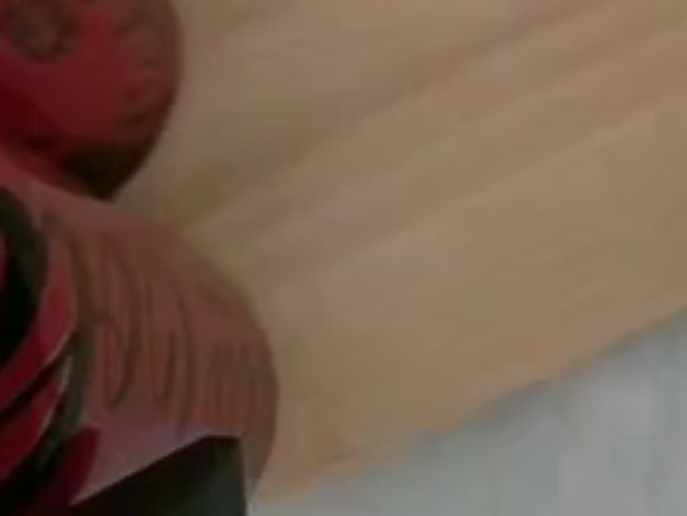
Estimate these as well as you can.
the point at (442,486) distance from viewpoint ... 23 cm
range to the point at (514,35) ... 19 cm
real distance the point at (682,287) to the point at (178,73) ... 10 cm
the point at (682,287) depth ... 18 cm
